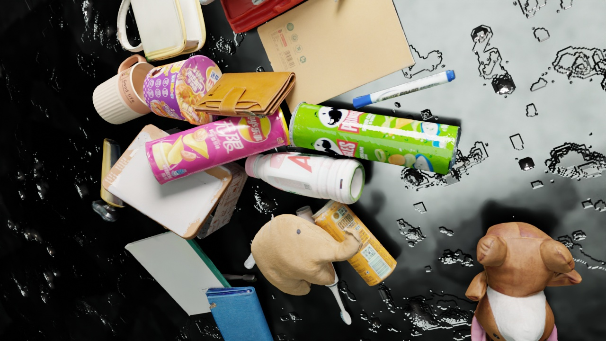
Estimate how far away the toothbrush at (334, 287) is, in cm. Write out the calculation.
Edges: (301, 207), (351, 323)
Real size across the line of sight ≈ 21.6 cm
Size in pixels = √((351 − 301)² + (323 − 207)²) = 126 px
Focal length ≈ 430 px
Distance = focal length × real size ÷ size in pixels = 430 × 21.6 ÷ 126 = 73.7 cm
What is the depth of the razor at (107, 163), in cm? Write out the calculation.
Edges: (118, 144), (104, 220)
Real size across the line of sight ≈ 15.5 cm
Size in pixels = √((118 − 104)² + (220 − 144)²) = 77 px
Distance = focal length × real size ÷ size in pixels = 430 × 15.5 ÷ 77 = 86.6 cm
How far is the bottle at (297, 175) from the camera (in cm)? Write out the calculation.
Edges: (245, 161), (364, 184)
Real size across the line of sight ≈ 19.1 cm
Size in pixels = √((364 − 245)² + (184 − 161)²) = 121 px
Distance = focal length × real size ÷ size in pixels = 430 × 19.1 ÷ 121 = 67.9 cm
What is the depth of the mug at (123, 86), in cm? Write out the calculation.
Edges: (126, 58), (126, 122)
Real size across the line of sight ≈ 11.4 cm
Size in pixels = 122 − 58 = 64 px
Distance = focal length × real size ÷ size in pixels = 430 × 11.4 ÷ 64 = 76.6 cm
